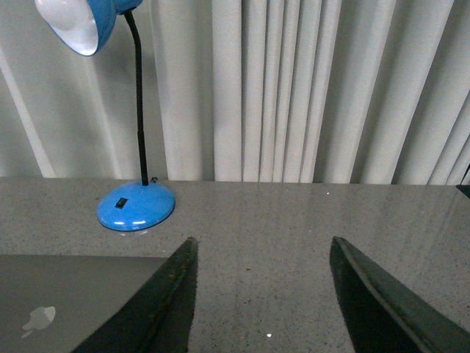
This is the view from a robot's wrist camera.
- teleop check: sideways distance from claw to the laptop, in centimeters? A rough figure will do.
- 24 cm left
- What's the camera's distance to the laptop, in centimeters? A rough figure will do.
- approx. 37 cm
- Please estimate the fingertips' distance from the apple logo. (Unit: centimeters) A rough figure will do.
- approx. 38 cm
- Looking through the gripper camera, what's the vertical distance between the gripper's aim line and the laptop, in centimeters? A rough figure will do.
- 25 cm down
